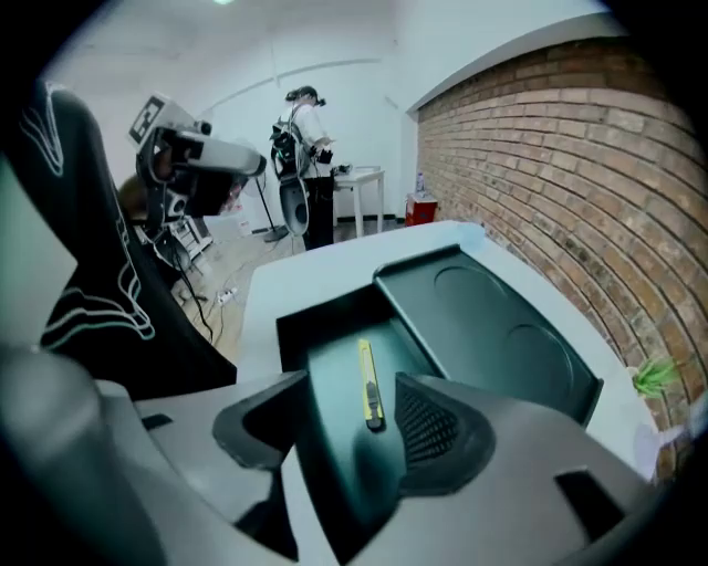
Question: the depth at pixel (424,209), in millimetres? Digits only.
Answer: 1397

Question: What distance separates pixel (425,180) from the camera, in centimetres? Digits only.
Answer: 151.2

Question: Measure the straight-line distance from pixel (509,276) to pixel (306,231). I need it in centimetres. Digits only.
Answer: 145.6

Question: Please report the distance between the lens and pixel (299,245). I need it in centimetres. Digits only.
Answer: 191.1

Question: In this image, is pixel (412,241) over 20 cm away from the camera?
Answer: Yes

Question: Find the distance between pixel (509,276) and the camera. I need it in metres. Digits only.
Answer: 0.256

